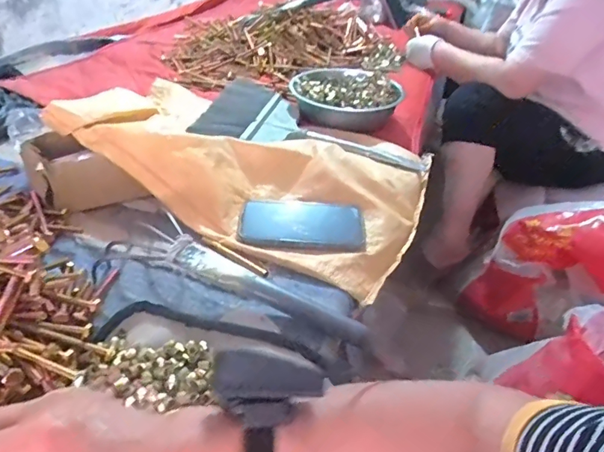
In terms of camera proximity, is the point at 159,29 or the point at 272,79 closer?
the point at 272,79

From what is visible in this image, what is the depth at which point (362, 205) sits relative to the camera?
0.649m

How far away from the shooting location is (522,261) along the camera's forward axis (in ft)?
3.398

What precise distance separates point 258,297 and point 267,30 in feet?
2.678

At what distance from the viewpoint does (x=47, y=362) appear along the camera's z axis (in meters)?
0.385

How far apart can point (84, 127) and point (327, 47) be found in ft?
2.372

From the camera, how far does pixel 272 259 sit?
1.855 feet

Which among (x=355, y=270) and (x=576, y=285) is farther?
(x=576, y=285)

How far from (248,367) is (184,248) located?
0.813 ft

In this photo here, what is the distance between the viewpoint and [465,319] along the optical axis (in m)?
1.194

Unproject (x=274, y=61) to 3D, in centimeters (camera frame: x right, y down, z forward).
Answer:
(-6.4, -38.5, 108.2)

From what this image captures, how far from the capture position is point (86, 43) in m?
1.135

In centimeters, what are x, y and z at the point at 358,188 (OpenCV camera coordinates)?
(8.0, -5.3, 65.5)

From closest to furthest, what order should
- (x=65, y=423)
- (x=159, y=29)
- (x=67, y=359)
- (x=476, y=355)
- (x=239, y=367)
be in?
(x=65, y=423) → (x=239, y=367) → (x=67, y=359) → (x=476, y=355) → (x=159, y=29)

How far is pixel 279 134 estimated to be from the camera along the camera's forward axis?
77.5 centimetres

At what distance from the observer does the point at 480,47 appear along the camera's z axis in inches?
52.15

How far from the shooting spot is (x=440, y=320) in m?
1.184

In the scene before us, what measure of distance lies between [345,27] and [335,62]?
0.316 ft

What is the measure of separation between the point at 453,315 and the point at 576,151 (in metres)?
0.673

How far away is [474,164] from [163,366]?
35.48 inches

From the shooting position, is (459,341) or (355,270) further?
(459,341)

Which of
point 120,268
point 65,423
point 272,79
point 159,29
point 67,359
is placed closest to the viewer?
point 65,423

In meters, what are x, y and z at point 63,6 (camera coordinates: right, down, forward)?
(-0.549, -0.506, 1.063)
